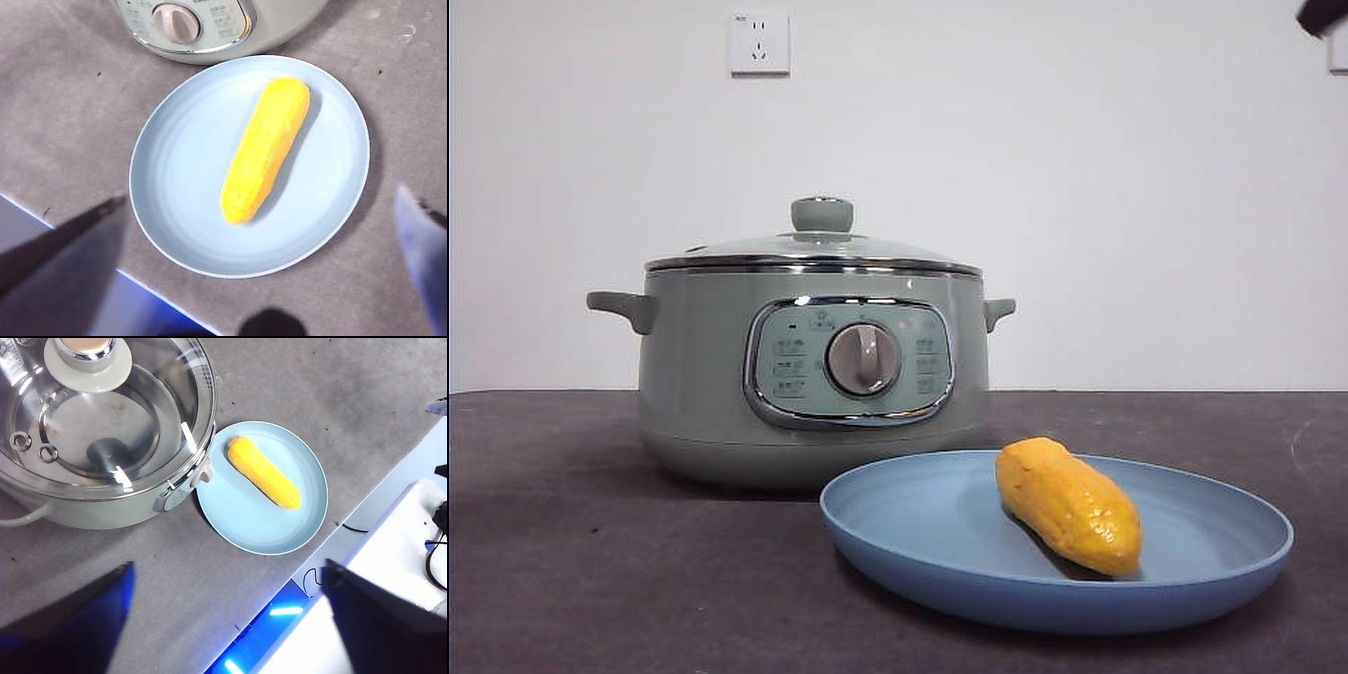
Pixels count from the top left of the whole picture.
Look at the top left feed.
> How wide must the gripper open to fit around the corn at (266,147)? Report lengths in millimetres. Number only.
38
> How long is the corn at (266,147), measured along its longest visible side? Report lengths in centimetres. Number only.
13.2
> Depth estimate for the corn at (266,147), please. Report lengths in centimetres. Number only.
31.4
